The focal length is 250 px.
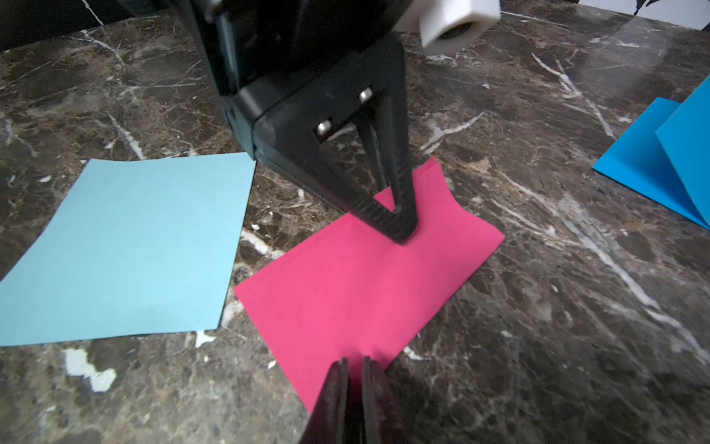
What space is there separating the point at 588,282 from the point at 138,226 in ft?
0.794

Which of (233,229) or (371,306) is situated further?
(233,229)

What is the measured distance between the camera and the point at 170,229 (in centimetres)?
14.5

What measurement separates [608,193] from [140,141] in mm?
324

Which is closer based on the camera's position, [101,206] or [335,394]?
[335,394]

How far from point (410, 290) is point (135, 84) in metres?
0.318

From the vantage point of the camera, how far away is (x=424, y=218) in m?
0.132

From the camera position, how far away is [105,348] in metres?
0.110

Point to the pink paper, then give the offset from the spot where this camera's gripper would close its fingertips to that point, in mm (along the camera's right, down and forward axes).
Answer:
[345, 300], offset (-3, -21, 16)

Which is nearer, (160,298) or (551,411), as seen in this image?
(551,411)

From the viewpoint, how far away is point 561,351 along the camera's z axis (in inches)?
4.05

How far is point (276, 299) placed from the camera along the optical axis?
0.109 meters

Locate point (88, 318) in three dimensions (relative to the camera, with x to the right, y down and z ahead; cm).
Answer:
(-12.4, 3.9, 11.7)

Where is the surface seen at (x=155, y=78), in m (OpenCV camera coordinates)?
(-0.201, -0.143, 0.253)

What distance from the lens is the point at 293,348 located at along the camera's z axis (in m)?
0.103

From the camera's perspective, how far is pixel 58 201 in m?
0.160

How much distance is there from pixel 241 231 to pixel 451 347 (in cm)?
12.1

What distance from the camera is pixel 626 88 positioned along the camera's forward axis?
210 millimetres
